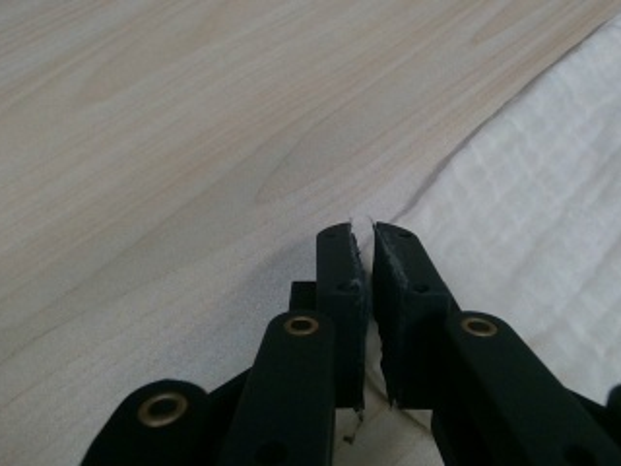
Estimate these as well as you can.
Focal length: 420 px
Prompt: How much is the distance from the point at 204,74 to the cloth at 616,216?
Response: In the real scene, the point at 204,74 and the cloth at 616,216 are separated by 14.0 centimetres, point to point.

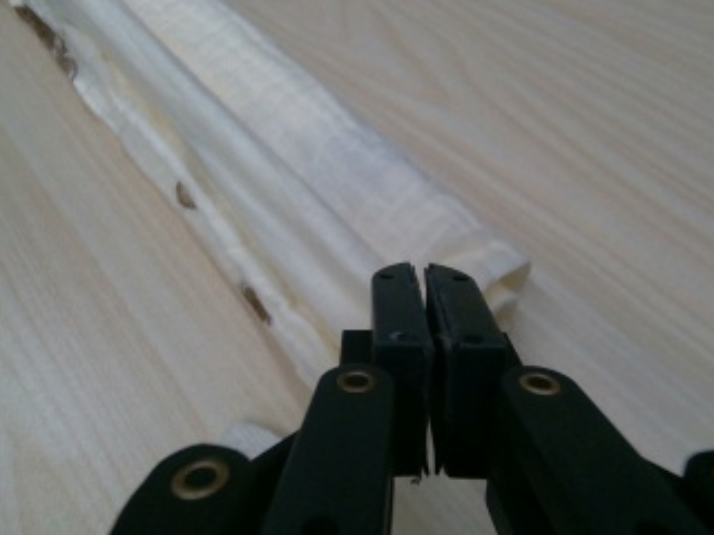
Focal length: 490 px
Prompt: How much is the distance from the point at 105,471 to the cloth at 288,168?
Response: In the real scene, the point at 105,471 and the cloth at 288,168 are separated by 9.4 centimetres, point to point.

